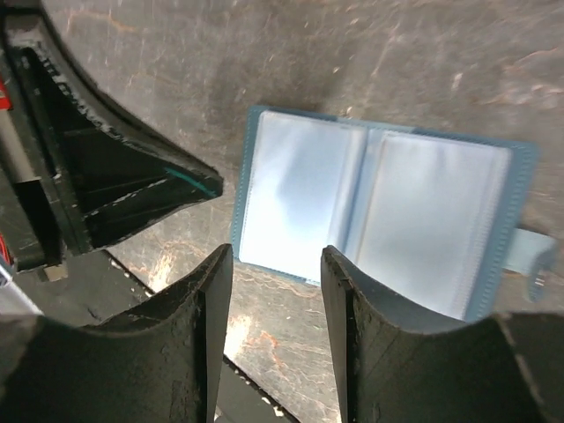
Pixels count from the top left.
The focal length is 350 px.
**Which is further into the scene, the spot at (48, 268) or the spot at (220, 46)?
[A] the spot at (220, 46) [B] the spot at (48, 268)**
A

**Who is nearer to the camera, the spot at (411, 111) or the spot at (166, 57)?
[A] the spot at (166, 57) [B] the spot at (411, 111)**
B

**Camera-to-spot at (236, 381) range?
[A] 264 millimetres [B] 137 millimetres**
A

